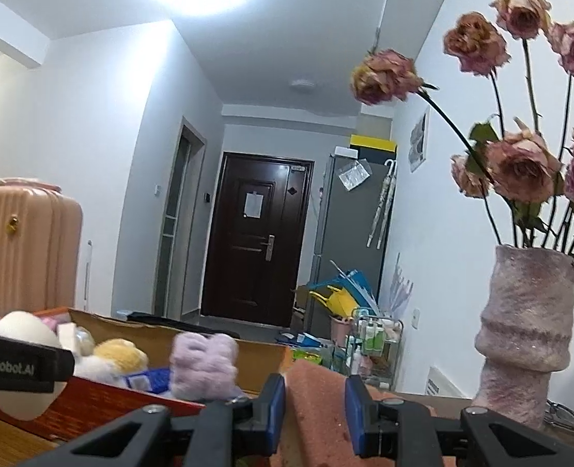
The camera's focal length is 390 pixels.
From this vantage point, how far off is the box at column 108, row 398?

Roughly 241 mm from the viewpoint.

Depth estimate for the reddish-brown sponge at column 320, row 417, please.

I'd estimate 126 mm.

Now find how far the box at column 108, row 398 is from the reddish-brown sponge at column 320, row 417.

I'd say 192 mm.

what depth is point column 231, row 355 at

Estimated at 308 mm.

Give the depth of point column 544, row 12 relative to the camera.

Point column 544, row 12 sits about 317 mm away.

